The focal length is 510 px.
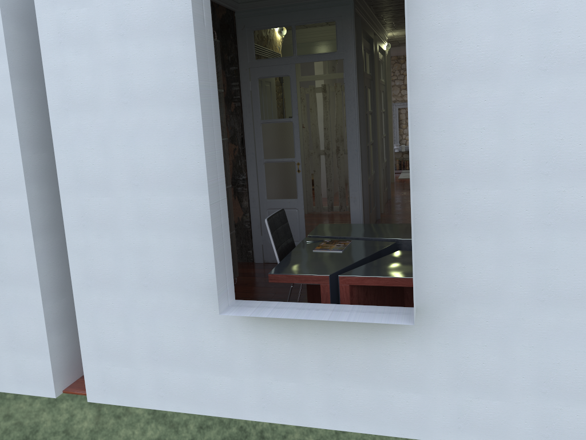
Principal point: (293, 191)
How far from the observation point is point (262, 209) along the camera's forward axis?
5.70 m

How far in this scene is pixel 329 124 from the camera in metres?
8.23

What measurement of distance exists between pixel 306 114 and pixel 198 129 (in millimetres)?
5807

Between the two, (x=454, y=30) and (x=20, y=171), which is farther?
(x=20, y=171)

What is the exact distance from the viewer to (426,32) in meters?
2.25

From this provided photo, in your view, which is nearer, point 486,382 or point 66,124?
point 486,382

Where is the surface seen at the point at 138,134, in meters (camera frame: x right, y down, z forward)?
(-0.83, -0.30, 2.72)

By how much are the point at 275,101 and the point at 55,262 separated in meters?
2.98

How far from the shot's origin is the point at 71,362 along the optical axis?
332 centimetres

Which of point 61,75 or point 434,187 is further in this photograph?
point 61,75

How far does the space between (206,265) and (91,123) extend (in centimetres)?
101

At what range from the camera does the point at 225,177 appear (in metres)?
4.20

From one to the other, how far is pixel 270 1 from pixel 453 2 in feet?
11.1

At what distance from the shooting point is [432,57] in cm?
225

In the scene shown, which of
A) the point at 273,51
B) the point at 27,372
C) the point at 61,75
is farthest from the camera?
the point at 273,51

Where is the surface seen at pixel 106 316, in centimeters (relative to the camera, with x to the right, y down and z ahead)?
(-109, 73, 297)

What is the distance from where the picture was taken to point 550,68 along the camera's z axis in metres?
2.13

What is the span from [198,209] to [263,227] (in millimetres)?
3056

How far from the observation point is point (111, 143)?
2.78m

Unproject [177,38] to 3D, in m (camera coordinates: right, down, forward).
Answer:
(-0.59, -0.78, 2.57)

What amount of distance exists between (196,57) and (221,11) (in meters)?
3.43

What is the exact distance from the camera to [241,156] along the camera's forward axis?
5.68 m

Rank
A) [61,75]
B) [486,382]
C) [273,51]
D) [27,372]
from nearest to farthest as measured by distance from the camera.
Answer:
[486,382] < [61,75] < [27,372] < [273,51]
